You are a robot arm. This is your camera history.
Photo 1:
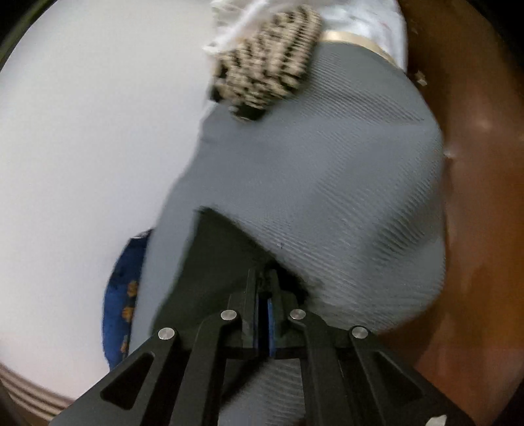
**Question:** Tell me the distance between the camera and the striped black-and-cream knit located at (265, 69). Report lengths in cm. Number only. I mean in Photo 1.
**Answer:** 27.9

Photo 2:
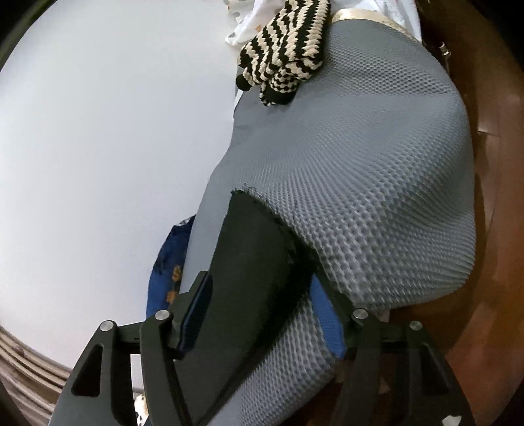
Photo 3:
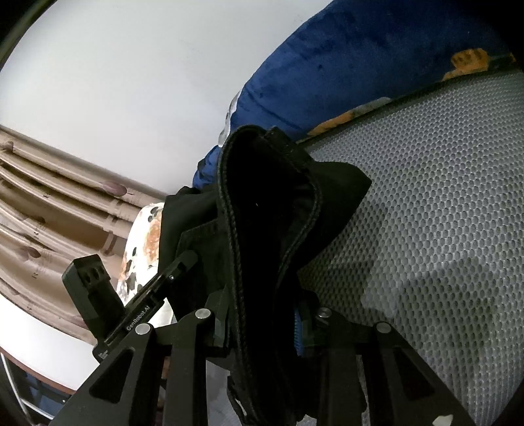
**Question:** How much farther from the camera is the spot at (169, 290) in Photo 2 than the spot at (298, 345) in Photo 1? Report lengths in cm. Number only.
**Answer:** 62.1

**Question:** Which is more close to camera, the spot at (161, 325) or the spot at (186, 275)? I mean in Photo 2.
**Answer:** spot at (161, 325)

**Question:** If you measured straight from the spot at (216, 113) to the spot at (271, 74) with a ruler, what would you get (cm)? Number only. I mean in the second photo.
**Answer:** 35.9

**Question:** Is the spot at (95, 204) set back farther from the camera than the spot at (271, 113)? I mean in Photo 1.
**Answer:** Yes

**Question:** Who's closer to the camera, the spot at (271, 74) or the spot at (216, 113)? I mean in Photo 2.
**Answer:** spot at (271, 74)

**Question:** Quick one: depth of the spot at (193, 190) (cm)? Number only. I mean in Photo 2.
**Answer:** 69.2

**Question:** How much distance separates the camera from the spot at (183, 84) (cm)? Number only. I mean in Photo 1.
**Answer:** 54.3

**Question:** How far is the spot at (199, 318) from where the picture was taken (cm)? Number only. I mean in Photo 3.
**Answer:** 7.6

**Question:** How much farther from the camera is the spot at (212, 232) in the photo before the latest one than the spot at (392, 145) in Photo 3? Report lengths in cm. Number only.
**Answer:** 32.2

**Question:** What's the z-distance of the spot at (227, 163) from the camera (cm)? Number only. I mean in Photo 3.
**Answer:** 9.2

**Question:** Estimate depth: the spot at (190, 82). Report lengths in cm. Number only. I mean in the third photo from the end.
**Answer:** 55.2

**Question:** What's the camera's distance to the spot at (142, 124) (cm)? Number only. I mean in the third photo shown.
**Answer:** 52.2

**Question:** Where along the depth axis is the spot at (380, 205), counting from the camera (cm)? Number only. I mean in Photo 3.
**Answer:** 16.8

